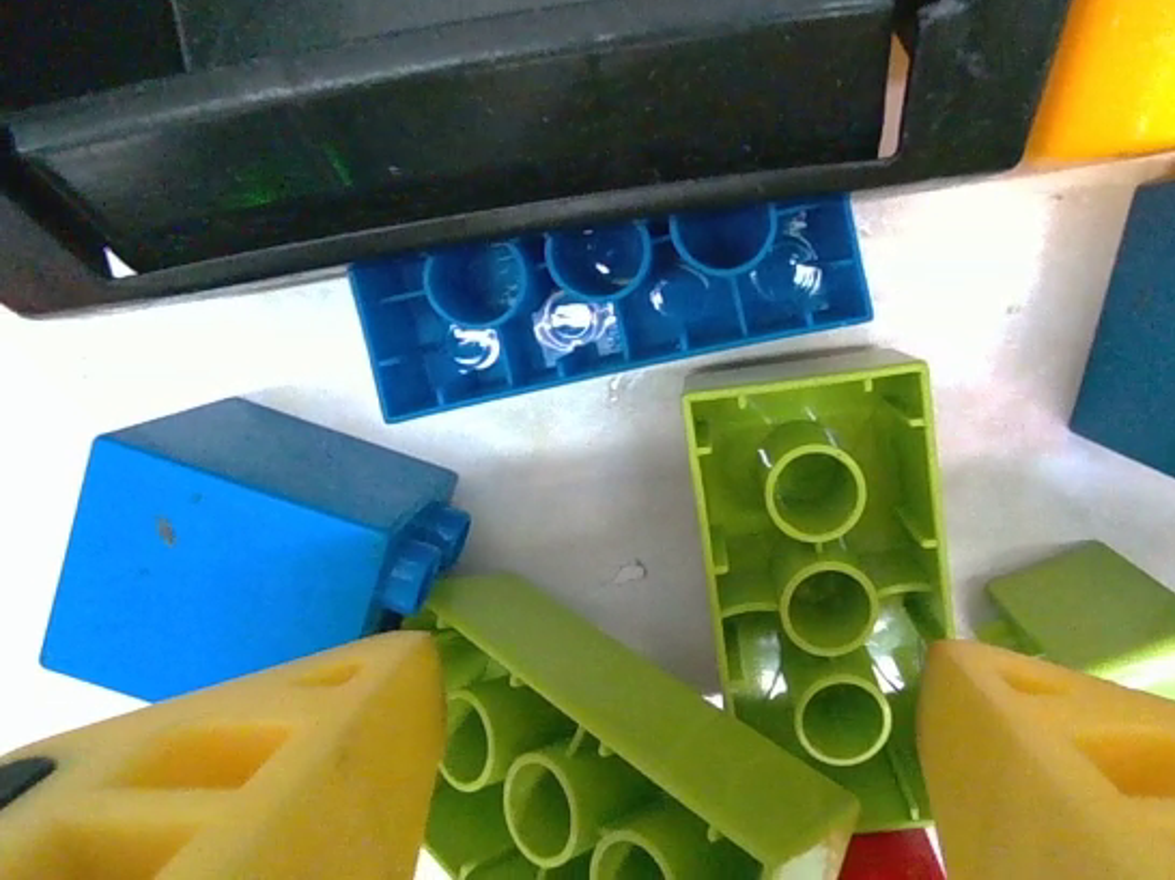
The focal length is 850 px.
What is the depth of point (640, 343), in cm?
11.2
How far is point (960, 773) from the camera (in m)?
0.082
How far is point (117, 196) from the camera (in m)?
0.090
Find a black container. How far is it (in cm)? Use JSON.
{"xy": [289, 61], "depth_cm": 8.4}
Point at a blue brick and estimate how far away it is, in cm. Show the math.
Location: (250, 536)
Edge pixels: (76, 520), (419, 604)
Apparent size = √((419 − 76)² + (604 − 520)²) = 353 px
Real size ≈ 4.5 cm
Depth = focal length × real size / apparent size = 850 × 4.5 / 353 = 10.8 cm
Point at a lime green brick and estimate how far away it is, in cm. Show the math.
Location: (810, 450)
Edge pixels: (713, 611), (948, 581)
Apparent size = √((948 − 713)² + (611 − 581)²) = 237 px
Real size ≈ 3.1 cm
Depth = focal length × real size / apparent size = 850 × 3.1 / 237 = 11.1 cm
